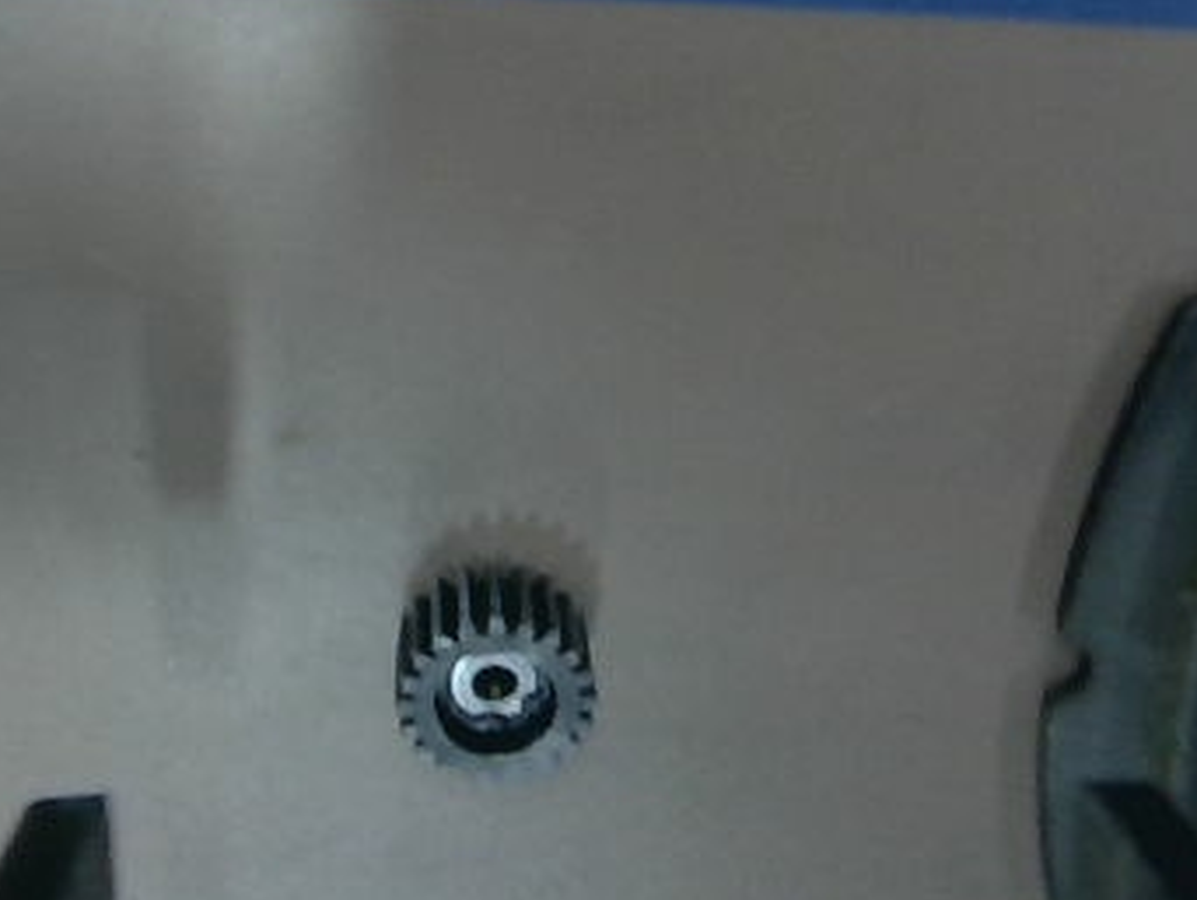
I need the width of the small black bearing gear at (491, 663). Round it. 2 centimetres
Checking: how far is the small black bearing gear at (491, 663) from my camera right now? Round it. 18 centimetres
